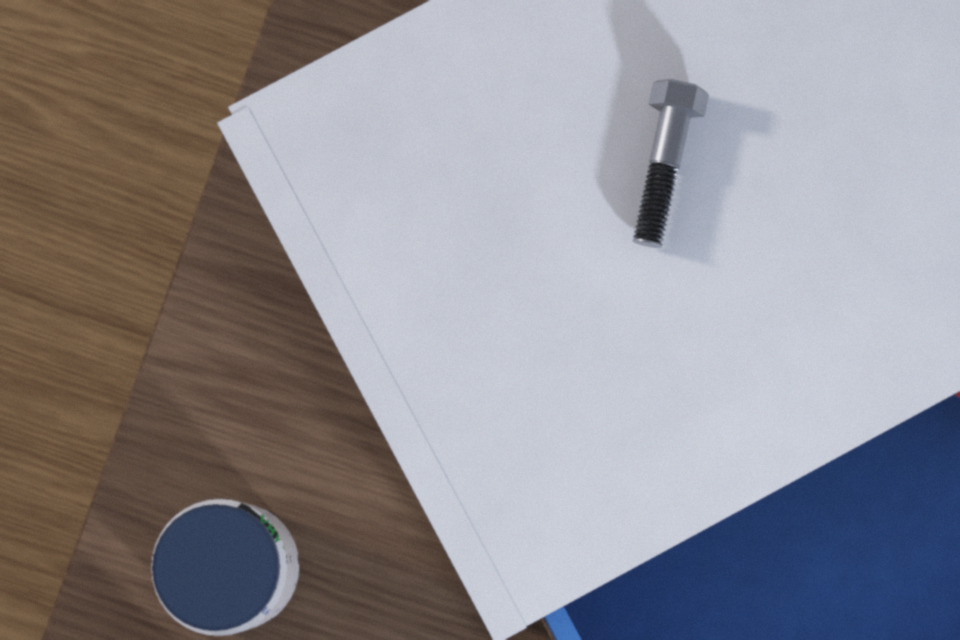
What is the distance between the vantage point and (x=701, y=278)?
0.895 m

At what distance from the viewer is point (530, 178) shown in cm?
89.8

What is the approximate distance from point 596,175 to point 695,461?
0.114m

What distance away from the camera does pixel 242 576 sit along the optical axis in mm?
1215

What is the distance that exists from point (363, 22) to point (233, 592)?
344mm

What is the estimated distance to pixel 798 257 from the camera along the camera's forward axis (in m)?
0.895

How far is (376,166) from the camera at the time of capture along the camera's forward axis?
89.9 cm

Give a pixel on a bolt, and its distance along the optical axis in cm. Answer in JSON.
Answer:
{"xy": [666, 154], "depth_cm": 88.4}

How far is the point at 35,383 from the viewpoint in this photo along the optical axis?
2.141 m

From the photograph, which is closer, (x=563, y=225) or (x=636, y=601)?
(x=563, y=225)

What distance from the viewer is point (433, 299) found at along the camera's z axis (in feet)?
2.932

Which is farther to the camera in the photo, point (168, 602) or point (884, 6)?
point (168, 602)

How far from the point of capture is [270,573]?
3.987 ft

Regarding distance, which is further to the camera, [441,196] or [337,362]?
[337,362]

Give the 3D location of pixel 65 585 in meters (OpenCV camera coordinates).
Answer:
(-0.230, 0.148, 1.325)

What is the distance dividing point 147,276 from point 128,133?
132 mm

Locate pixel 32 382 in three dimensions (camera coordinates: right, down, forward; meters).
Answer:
(-0.402, 0.056, 2.141)

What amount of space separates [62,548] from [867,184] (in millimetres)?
1358
